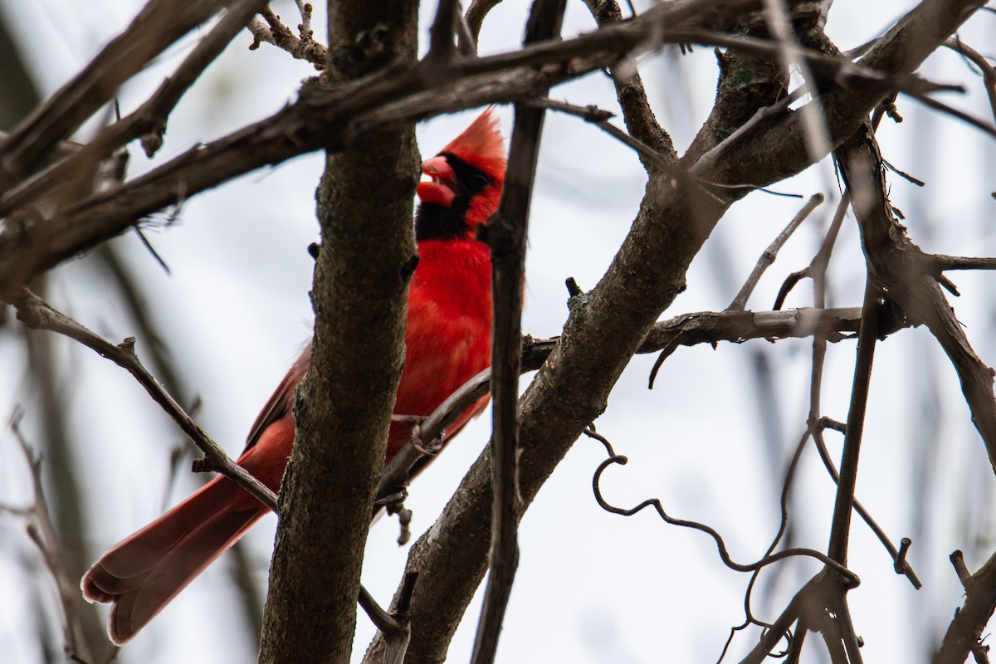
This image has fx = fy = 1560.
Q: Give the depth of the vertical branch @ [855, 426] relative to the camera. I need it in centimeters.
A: 54.2 cm
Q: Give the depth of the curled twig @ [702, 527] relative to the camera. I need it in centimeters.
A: 58.6 cm
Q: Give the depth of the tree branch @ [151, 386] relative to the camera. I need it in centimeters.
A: 53.4 cm
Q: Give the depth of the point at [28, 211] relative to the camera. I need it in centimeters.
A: 40.6 cm
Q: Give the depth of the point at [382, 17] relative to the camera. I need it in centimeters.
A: 46.2 cm
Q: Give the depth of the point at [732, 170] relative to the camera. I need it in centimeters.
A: 56.3 cm
